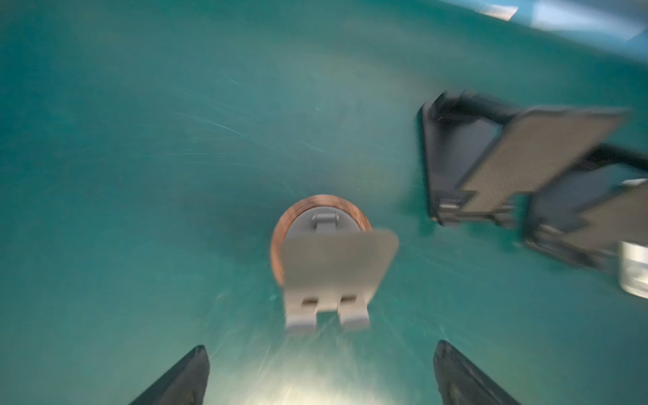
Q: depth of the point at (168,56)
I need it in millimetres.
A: 218
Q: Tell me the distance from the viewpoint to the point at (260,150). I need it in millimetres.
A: 210
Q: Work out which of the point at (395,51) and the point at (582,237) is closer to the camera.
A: point at (582,237)
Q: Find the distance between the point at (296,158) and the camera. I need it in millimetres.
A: 211
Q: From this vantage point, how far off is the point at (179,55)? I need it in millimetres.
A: 219
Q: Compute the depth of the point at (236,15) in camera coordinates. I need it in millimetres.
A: 232
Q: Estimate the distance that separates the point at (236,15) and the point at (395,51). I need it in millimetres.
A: 167
